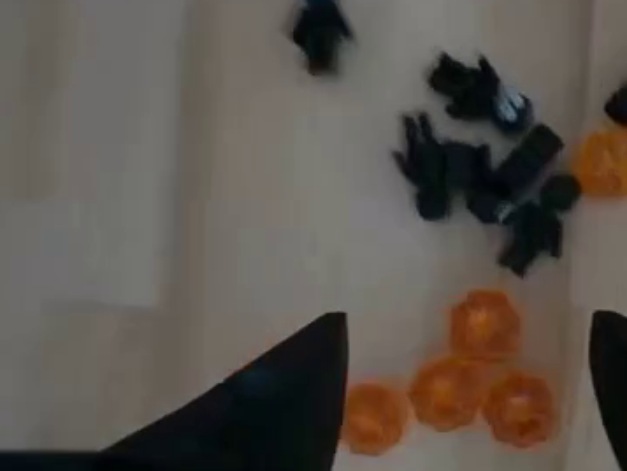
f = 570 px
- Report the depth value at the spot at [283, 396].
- About 0.074 meters
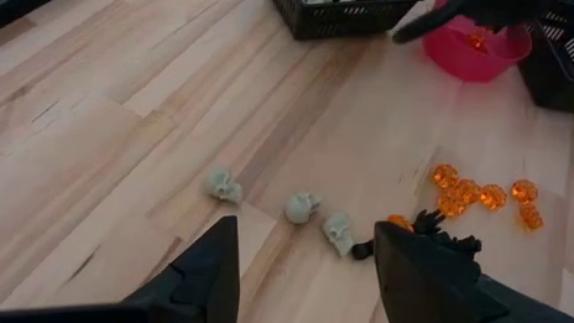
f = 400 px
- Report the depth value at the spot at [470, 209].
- About 0.353 meters
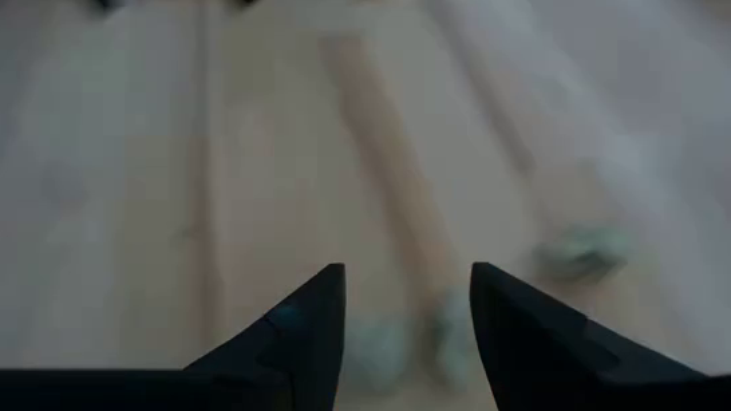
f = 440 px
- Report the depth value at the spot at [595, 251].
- About 0.161 meters
